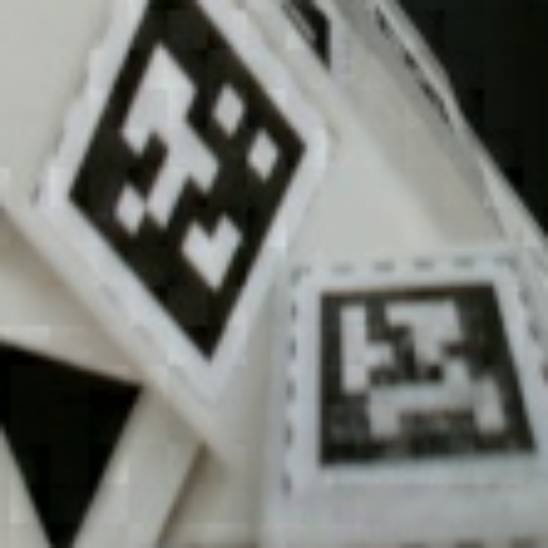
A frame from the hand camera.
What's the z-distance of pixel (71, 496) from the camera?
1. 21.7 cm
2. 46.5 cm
1

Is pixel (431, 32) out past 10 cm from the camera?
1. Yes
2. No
1

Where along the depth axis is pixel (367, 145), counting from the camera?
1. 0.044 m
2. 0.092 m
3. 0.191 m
2

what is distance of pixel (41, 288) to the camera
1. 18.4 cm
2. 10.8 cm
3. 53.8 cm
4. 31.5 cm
2

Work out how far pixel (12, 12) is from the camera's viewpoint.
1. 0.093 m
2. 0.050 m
1

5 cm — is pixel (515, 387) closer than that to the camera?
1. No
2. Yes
1

